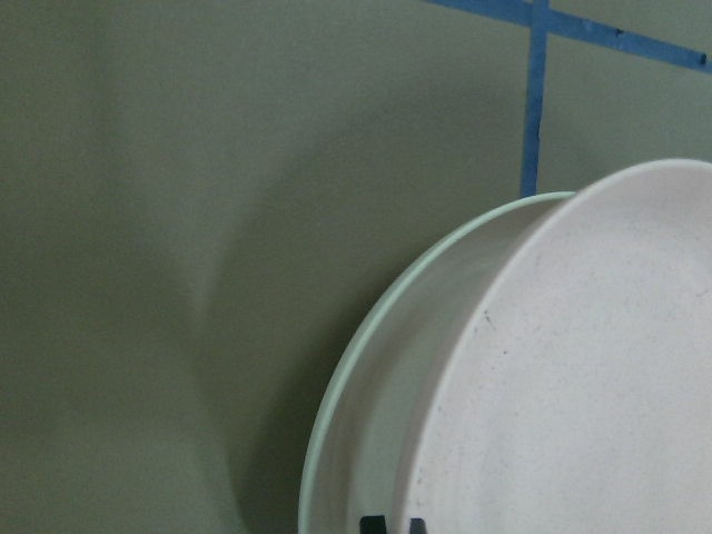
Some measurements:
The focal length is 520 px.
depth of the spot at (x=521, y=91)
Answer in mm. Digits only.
215
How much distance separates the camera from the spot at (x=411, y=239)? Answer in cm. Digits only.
19.9
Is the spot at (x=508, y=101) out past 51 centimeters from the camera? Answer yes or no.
no
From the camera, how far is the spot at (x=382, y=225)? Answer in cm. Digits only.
19.3
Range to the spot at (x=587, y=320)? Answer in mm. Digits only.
197
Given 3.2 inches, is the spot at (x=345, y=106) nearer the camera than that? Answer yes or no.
no
